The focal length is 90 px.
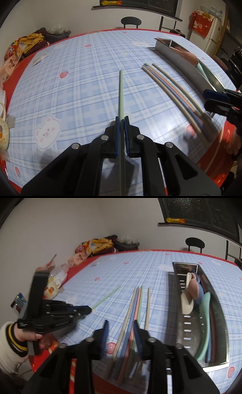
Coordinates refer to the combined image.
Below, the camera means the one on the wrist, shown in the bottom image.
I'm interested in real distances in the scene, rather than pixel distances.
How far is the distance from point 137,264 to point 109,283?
0.16 meters

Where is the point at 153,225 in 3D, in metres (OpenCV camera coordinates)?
(0.424, -0.928, 0.862)

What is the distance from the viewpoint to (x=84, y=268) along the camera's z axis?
1.863 feet

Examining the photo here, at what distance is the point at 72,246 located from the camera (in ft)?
2.46

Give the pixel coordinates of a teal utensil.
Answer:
(205, 318)

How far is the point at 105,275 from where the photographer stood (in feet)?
1.23

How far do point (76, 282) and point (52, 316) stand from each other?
0.33m

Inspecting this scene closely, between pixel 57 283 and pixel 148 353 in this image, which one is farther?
pixel 57 283

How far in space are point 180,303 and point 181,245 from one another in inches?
48.09

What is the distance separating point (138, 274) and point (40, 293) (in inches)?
11.31

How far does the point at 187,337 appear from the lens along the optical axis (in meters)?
0.12

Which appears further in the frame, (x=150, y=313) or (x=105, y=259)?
(x=105, y=259)

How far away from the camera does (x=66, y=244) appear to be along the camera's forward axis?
2.255 ft

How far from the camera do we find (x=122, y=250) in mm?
989

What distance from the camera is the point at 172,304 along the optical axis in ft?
0.59

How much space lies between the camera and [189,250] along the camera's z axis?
0.74m

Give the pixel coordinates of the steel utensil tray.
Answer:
(217, 303)

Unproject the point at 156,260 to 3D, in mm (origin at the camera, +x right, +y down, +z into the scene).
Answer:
(157, -164, 365)
